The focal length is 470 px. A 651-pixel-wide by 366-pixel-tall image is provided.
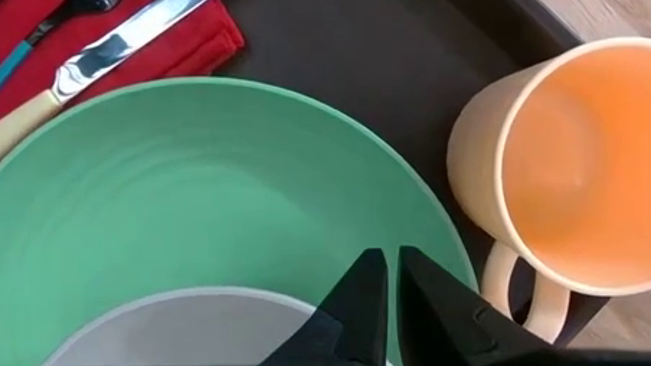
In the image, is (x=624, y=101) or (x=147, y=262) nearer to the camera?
(x=624, y=101)

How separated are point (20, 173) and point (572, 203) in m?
0.27

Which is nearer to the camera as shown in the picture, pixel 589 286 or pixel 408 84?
pixel 589 286

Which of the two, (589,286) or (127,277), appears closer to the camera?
(589,286)

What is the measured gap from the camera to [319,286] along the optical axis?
0.24 meters

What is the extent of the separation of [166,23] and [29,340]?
0.18 m

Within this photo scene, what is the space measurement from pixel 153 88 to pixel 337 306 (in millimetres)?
173

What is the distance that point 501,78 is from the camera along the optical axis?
0.22 meters

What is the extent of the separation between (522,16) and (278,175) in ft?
0.49

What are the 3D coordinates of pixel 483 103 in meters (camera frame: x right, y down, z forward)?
(0.070, -0.035, 0.202)

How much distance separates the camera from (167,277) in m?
0.25

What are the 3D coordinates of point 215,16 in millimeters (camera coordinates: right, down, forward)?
(-54, -82, 233)

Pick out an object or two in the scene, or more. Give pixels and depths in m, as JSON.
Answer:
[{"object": "peach mug", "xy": [601, 162], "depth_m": 0.229}]

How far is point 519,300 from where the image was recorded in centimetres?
24.8

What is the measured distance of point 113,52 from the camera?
23.0cm

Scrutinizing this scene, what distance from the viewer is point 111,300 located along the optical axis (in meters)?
0.25

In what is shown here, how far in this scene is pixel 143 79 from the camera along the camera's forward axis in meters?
0.23

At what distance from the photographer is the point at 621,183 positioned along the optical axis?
0.22 m
